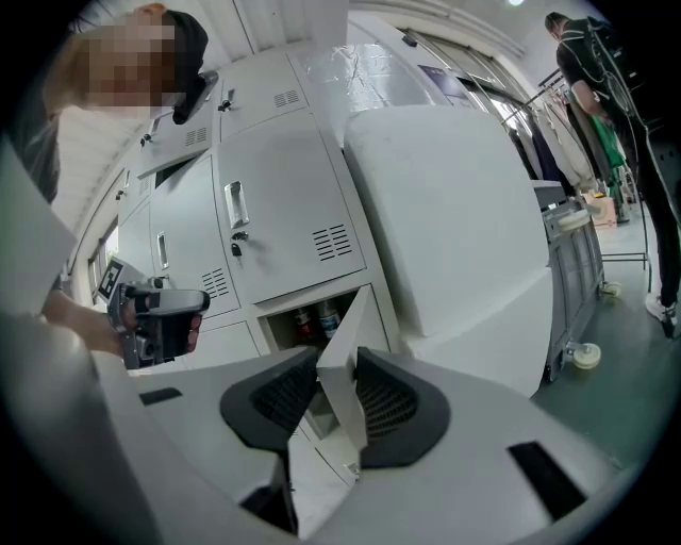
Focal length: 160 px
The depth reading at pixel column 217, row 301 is 32.5 centimeters.
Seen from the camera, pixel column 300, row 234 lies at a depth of 31.4 centimeters.
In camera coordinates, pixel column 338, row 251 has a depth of 32.0 centimeters.
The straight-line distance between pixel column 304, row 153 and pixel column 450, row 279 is 41.9 centimeters.
